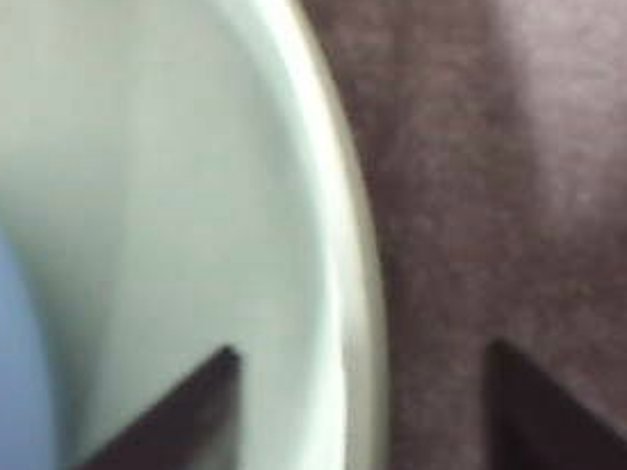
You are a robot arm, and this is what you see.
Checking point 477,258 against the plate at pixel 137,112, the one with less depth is point 477,258.
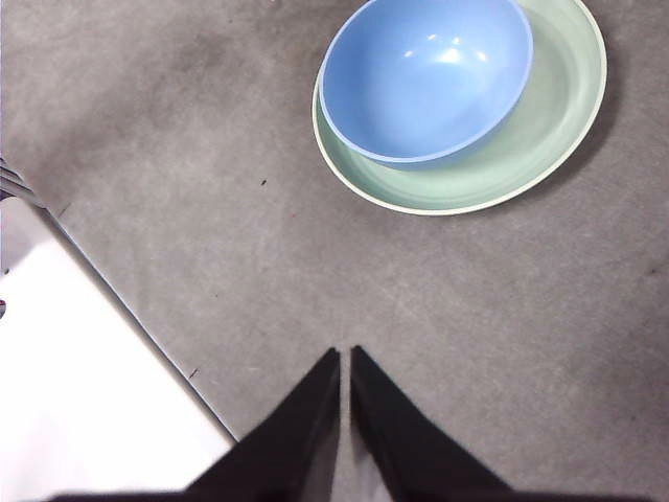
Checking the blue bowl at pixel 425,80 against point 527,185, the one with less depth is point 527,185.
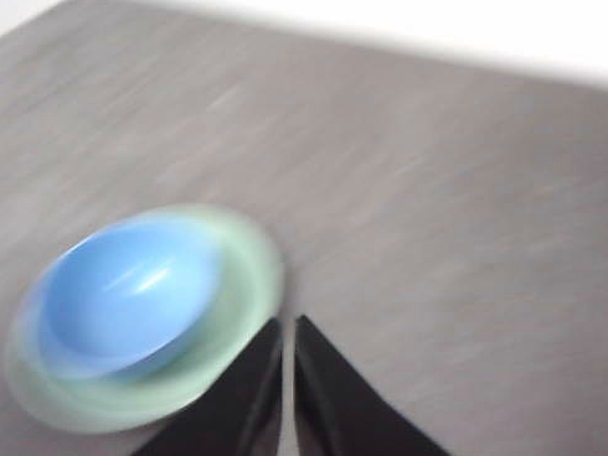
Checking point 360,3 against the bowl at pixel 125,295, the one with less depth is the bowl at pixel 125,295.
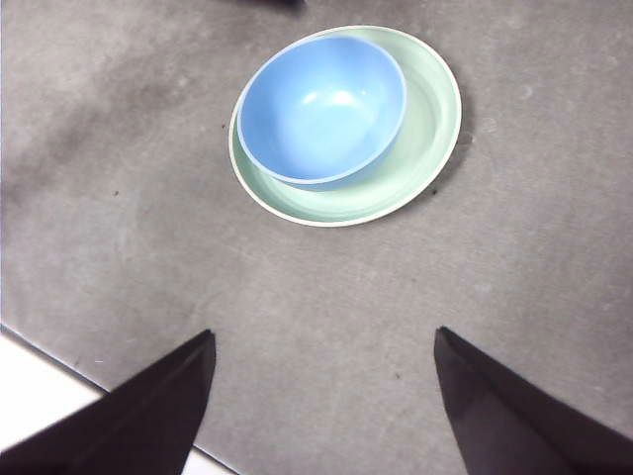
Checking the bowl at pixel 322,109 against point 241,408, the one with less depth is point 241,408.
